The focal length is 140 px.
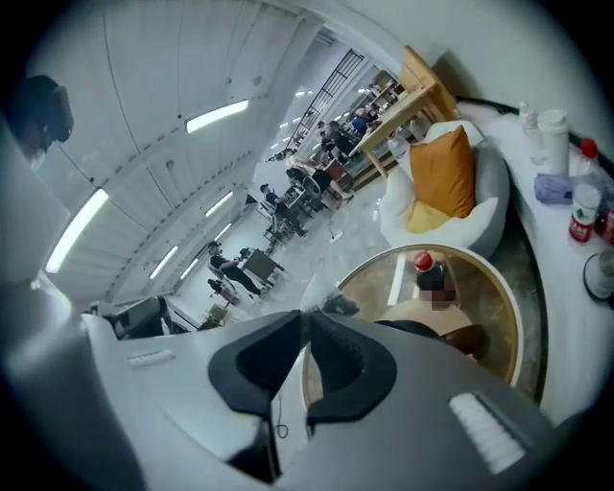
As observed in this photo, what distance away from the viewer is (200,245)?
4169mm

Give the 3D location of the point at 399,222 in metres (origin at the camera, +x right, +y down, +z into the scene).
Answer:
(0.640, -0.113, 0.895)

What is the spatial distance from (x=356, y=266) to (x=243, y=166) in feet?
14.416

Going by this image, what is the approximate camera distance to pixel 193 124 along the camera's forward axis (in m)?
1.328

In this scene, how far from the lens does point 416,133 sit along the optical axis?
4.385 ft

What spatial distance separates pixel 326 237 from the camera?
2426 mm

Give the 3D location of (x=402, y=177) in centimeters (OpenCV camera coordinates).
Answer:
(70.8, -45.3, 91.1)

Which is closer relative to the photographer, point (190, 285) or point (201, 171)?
point (201, 171)

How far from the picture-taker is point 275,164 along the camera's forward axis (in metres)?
4.141

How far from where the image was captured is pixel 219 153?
284.9cm

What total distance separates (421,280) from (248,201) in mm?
4780

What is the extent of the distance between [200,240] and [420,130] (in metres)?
5.839

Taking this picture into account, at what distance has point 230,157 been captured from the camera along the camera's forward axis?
338.6 cm

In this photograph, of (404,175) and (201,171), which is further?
(201,171)

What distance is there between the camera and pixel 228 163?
138.47 inches

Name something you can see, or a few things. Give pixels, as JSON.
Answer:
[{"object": "tea bag", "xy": [319, 299]}, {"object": "teapot", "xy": [426, 330]}]

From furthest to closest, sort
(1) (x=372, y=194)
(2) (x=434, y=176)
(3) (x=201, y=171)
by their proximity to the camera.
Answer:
(3) (x=201, y=171)
(1) (x=372, y=194)
(2) (x=434, y=176)

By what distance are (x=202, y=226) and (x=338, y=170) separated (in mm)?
4338
